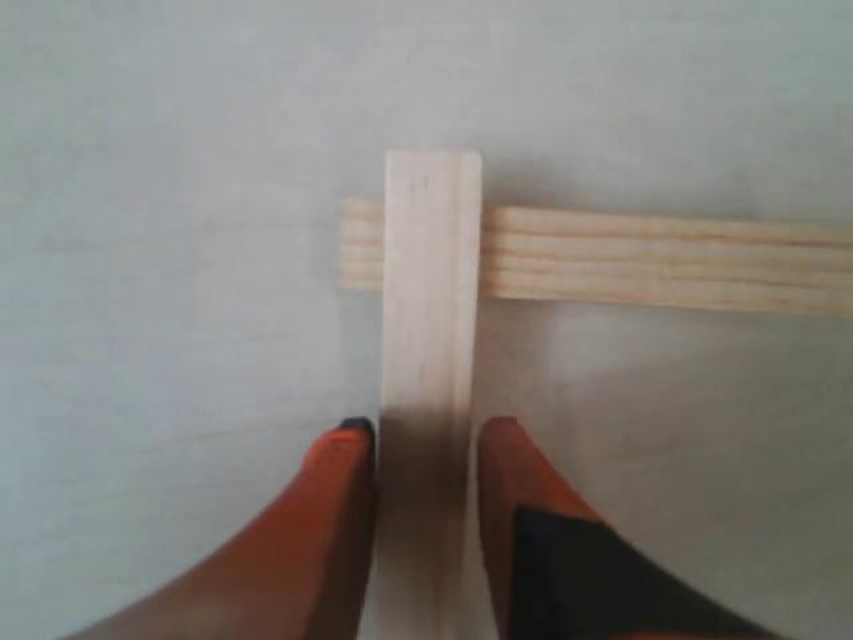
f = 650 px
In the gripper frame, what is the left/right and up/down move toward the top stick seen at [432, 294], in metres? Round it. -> left: 0.00m, up: 0.03m
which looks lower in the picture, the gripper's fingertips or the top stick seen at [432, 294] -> the gripper's fingertips
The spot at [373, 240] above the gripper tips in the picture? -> yes
